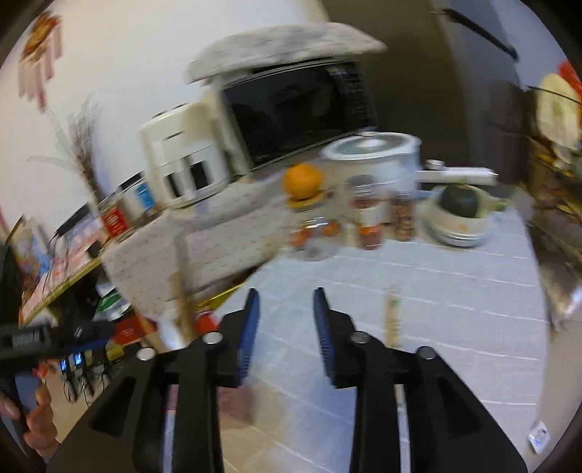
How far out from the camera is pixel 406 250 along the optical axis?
0.412 meters

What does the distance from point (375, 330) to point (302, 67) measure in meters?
0.656

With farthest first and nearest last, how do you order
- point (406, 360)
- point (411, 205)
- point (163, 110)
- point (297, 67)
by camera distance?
point (163, 110)
point (297, 67)
point (411, 205)
point (406, 360)

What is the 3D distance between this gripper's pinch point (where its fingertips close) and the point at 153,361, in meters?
0.084

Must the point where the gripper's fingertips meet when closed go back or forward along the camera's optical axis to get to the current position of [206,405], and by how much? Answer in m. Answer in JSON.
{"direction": "back", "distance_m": 0.081}

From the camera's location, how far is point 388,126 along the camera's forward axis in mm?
758

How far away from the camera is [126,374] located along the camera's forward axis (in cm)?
5.2

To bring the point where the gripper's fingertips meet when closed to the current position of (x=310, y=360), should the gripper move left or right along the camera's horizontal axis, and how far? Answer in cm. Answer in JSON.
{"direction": "right", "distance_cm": 3.4}

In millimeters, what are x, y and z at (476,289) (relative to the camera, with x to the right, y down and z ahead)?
(323, 83, 273)

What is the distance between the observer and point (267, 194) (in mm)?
665

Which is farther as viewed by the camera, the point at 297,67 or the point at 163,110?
the point at 163,110

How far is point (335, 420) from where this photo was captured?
0.693 ft

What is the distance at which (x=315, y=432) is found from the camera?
20.3cm

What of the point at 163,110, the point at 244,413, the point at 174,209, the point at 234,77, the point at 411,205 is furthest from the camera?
the point at 163,110

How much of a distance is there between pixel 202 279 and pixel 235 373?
26.34 inches

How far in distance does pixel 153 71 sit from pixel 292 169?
30.11 inches

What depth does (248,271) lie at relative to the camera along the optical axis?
728 millimetres

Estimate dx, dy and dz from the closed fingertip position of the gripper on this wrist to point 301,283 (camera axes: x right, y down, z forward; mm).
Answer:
(28, 49, 310)

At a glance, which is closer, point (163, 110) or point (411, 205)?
point (411, 205)

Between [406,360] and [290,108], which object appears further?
[290,108]

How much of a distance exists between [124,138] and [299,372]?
964 mm

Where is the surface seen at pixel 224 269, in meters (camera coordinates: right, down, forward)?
(-0.198, 0.091, 0.692)

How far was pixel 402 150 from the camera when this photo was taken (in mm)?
389

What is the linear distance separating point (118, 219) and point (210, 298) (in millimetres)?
397

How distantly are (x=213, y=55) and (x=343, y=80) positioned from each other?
0.382 metres

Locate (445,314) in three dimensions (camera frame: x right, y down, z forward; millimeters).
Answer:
(247, 114, 272)

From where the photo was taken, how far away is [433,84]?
47.2cm
